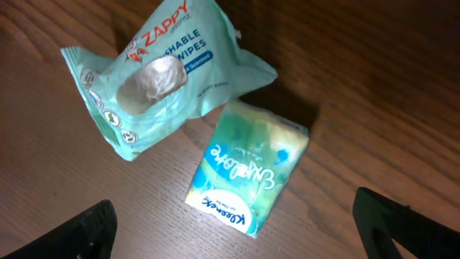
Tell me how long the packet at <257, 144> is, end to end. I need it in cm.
Roughly 7.3 cm at its longest.
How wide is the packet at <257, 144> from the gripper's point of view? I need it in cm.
4.9 cm wide.
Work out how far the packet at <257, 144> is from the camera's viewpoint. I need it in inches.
I'd say 5.2 in.
